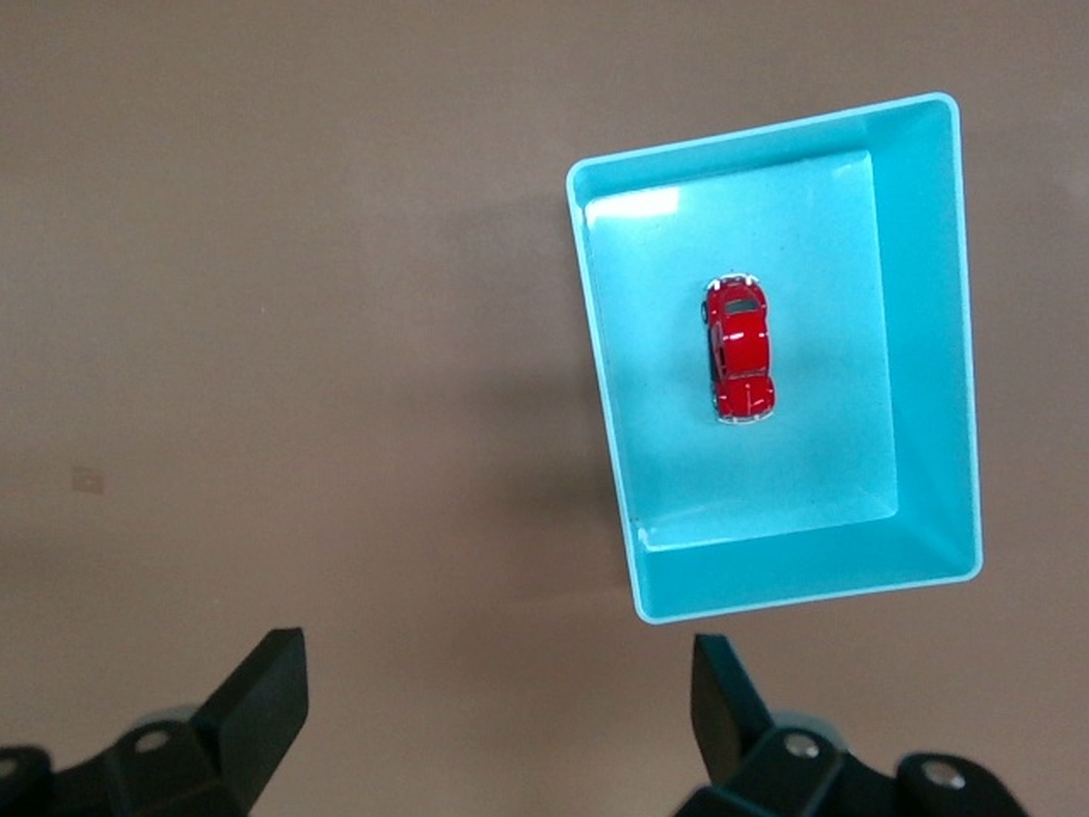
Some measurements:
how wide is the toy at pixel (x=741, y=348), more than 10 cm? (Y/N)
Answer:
N.
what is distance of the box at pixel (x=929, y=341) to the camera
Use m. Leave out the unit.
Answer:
0.462
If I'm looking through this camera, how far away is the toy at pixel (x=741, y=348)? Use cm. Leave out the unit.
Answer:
49.1
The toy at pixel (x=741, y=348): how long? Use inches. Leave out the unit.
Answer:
4.4
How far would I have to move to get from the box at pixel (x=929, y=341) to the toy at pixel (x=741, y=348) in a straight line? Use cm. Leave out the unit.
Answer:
12.9
